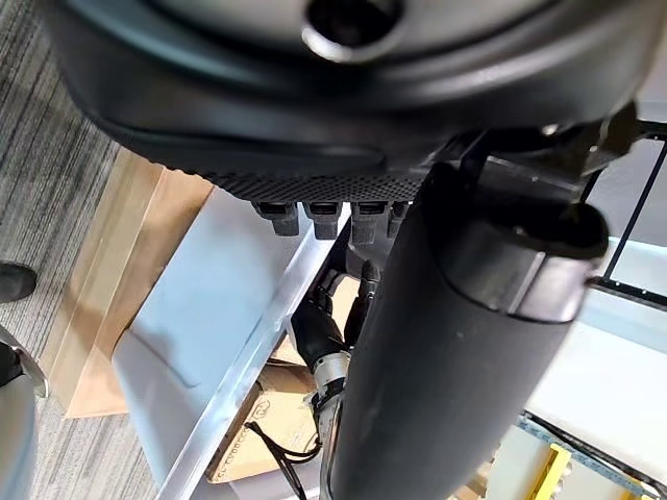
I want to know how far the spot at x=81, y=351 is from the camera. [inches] 20.0
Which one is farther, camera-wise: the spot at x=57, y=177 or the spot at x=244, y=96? spot at x=57, y=177
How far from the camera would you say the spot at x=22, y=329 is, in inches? 22.2
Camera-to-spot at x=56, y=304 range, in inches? 23.2
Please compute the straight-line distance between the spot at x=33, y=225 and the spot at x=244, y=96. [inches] 28.1
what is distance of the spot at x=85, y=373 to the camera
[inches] 19.6
